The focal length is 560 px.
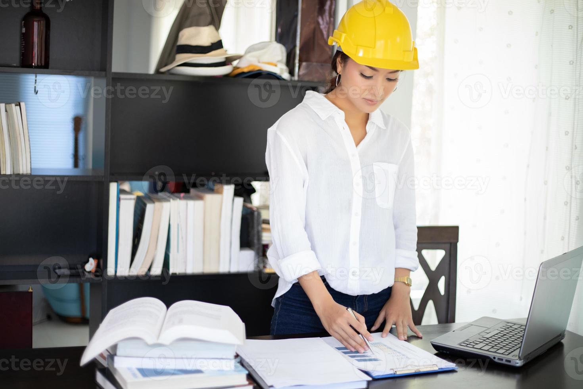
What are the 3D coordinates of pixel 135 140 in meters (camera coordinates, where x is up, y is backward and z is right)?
(0.25, -2.58, -0.71)

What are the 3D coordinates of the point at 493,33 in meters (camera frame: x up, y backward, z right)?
(0.83, -2.93, 1.05)

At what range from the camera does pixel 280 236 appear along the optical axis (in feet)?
5.01

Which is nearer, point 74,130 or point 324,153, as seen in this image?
point 324,153

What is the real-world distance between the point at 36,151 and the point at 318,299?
1626 millimetres

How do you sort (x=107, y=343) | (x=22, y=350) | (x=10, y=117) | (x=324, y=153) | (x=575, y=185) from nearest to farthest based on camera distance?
(x=107, y=343) → (x=22, y=350) → (x=324, y=153) → (x=10, y=117) → (x=575, y=185)

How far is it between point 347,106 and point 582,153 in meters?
1.70

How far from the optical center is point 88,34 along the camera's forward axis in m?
2.52

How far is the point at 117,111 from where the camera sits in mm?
2541

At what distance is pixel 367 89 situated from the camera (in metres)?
1.59

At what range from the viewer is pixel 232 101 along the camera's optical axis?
270 cm

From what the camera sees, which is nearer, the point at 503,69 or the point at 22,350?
the point at 22,350

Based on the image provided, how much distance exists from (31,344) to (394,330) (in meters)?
1.76

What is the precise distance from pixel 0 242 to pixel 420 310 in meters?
1.81

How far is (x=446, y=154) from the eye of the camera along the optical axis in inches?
119

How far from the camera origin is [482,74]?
2945 millimetres

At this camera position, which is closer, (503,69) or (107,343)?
(107,343)

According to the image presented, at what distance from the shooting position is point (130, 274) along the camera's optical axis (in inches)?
94.4

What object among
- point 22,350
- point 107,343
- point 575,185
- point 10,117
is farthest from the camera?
point 575,185

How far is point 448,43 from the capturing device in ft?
9.60

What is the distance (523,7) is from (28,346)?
2905 mm

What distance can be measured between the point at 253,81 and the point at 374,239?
1.14 meters

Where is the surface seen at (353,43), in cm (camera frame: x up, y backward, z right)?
(42, -157, 17)
